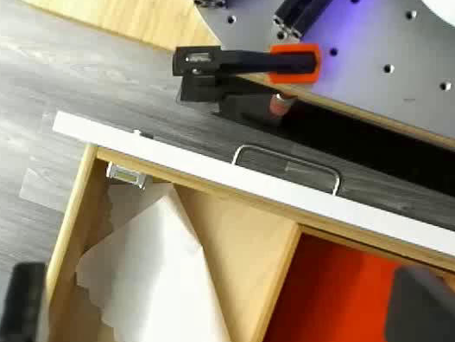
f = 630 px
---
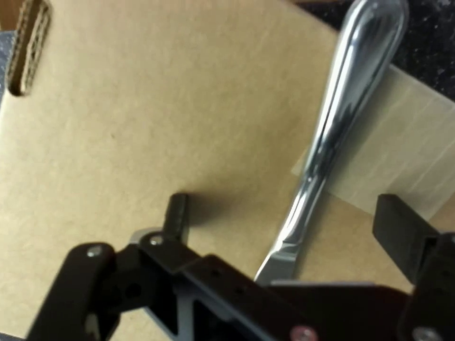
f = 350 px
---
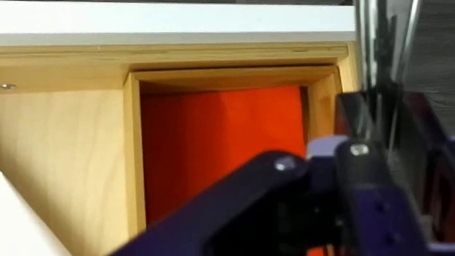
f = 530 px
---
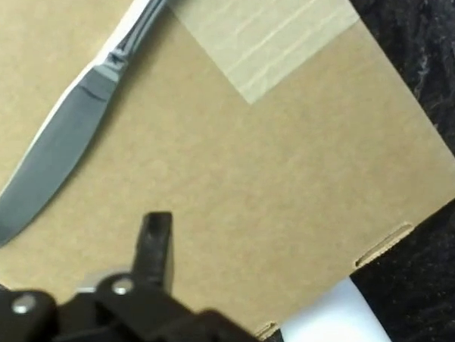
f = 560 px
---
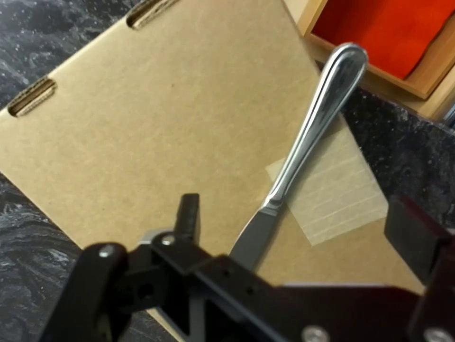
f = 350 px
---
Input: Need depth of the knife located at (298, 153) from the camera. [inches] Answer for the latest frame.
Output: about 8 inches
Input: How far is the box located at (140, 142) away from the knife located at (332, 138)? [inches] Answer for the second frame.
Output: about 3 inches
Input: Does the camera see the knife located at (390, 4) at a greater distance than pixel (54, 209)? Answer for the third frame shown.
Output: nope
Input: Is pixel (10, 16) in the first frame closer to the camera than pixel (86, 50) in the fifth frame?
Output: nope
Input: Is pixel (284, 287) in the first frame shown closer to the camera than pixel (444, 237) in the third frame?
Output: nope
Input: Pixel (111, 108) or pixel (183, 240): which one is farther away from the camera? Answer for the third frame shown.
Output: pixel (111, 108)
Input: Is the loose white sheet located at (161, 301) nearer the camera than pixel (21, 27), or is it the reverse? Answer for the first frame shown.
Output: the loose white sheet located at (161, 301)
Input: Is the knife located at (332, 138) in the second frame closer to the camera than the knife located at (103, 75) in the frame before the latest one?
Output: yep
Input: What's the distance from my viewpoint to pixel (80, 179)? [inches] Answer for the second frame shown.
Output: about 6 inches
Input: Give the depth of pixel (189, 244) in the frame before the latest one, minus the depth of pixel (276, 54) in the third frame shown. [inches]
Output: -3 inches
